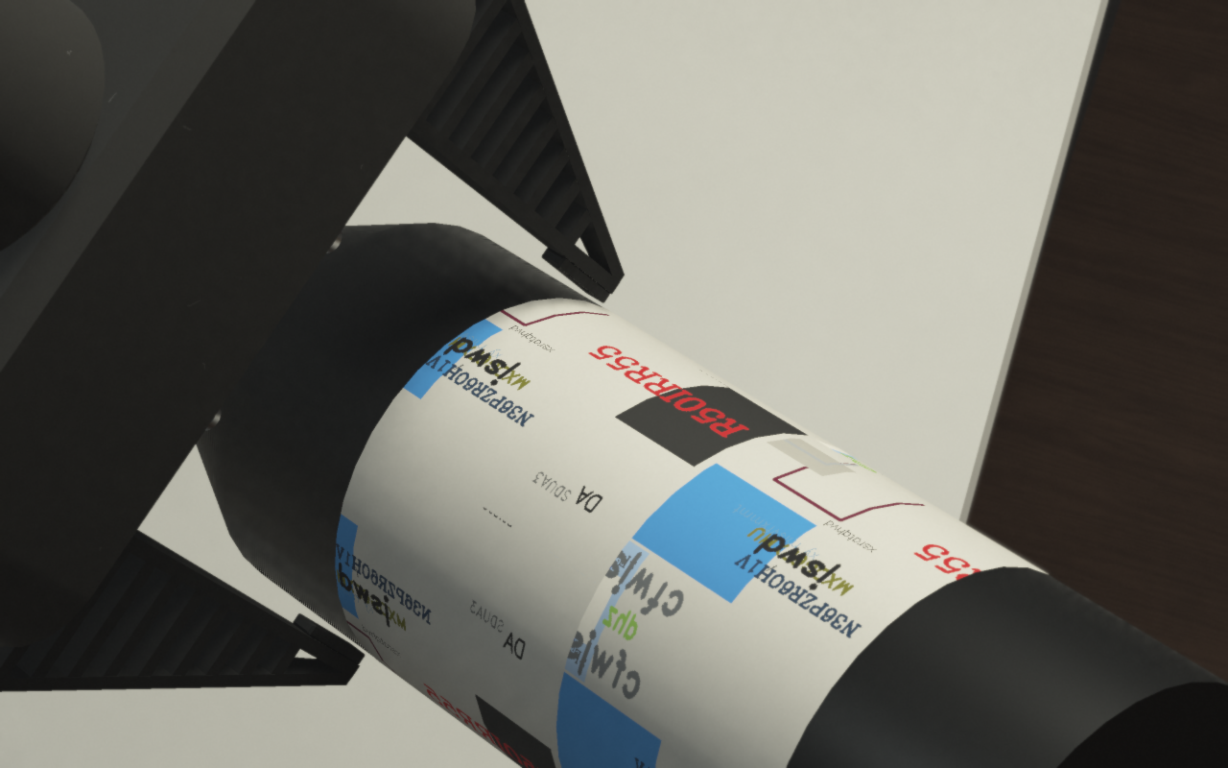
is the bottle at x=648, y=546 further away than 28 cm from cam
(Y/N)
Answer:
Y
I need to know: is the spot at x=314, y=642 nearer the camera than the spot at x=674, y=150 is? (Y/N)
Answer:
Y
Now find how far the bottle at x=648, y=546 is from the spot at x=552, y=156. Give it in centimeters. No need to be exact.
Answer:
8 cm
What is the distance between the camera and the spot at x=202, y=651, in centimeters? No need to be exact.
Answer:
62 cm
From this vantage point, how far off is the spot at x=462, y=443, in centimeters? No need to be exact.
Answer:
62 cm
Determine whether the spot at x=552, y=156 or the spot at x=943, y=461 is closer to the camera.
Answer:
The spot at x=552, y=156
